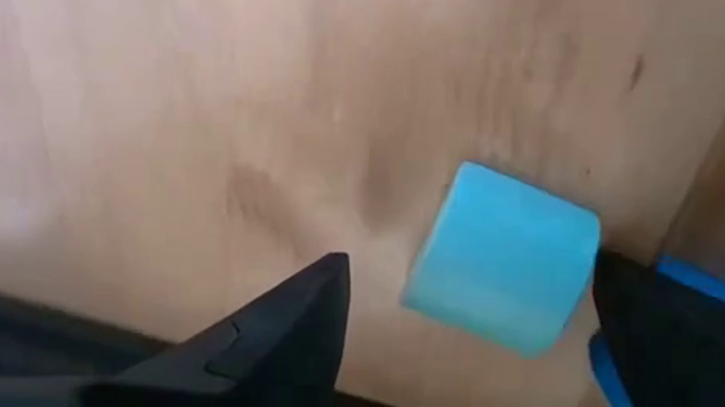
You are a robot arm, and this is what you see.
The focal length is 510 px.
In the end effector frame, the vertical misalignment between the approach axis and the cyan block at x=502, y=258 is 13 mm up.
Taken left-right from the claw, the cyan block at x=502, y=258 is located 4 mm to the right.
